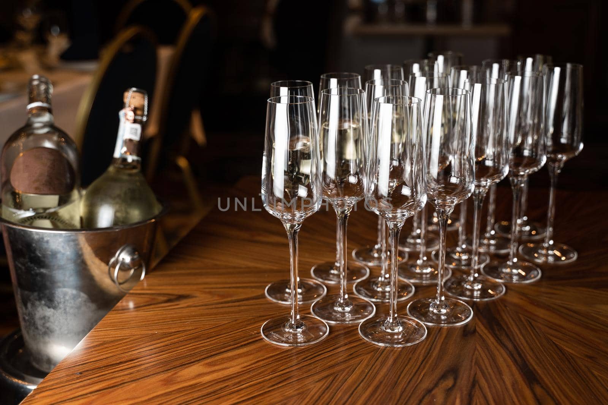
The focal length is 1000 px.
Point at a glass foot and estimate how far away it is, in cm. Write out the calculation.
Position in the image: (294, 331)
Edges: (261, 331), (329, 330)
Apparent span = √((329 - 261)² + (331 - 330)²) = 68 px
Physical span ≈ 6.8 cm
Distance = focal length × physical span / apparent span = 1000 × 6.8 / 68 = 100.0 cm
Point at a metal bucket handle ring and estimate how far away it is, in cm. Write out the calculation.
Position in the image: (127, 260)
Edges: (117, 287), (133, 246)
Apparent span = √((133 - 117)² + (287 - 246)²) = 44 px
Physical span ≈ 5.0 cm
Distance = focal length × physical span / apparent span = 1000 × 5.0 / 44 = 113.6 cm
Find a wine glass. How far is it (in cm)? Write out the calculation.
Position in the image: (395, 200)
Edges: (391, 345), (397, 96)
Apparent span = √((397 - 391)² + (345 - 96)²) = 249 px
Physical span ≈ 23.6 cm
Distance = focal length × physical span / apparent span = 1000 × 23.6 / 249 = 94.8 cm
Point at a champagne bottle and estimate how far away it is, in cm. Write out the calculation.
Position in the image: (122, 174)
Edges: (112, 225), (139, 89)
Apparent span = √((139 - 112)² + (225 - 89)²) = 139 px
Physical span ≈ 16.2 cm
Distance = focal length × physical span / apparent span = 1000 × 16.2 / 139 = 116.5 cm
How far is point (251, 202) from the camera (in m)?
1.375
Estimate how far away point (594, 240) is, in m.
1.227
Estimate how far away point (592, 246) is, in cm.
120.6
